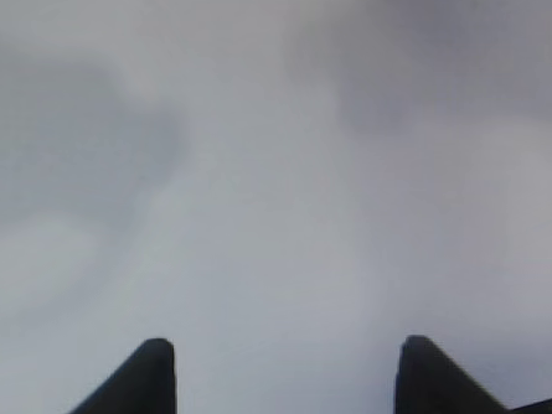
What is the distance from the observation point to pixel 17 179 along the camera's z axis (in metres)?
0.244

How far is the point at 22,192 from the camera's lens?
0.803 feet

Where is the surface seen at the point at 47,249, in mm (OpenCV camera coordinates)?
(-93, 17, 249)

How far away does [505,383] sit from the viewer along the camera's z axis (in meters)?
0.297

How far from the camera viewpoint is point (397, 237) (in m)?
0.277

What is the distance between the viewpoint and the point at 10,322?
9.81 inches

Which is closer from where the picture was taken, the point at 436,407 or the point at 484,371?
the point at 436,407

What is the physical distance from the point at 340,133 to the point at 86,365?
147 mm

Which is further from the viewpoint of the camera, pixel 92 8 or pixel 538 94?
pixel 538 94

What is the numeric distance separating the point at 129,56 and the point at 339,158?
9.7 cm

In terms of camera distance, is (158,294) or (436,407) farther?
(158,294)

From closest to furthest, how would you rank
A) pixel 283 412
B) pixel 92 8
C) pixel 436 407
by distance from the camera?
pixel 436 407, pixel 92 8, pixel 283 412

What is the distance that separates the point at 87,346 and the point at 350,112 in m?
0.150

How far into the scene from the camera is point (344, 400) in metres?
0.282

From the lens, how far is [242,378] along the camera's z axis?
0.271m

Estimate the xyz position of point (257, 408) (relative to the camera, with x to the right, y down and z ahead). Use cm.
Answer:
(-0.8, 9.1, 27.4)

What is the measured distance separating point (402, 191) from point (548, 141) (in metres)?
0.074

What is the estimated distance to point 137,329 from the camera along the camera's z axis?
0.259 meters

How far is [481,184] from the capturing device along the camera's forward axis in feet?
0.924

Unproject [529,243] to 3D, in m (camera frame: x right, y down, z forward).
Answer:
(0.119, 0.017, 0.290)

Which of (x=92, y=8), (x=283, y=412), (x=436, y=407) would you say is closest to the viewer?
(x=436, y=407)

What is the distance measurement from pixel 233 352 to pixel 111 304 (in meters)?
0.057

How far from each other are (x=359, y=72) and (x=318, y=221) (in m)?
0.067
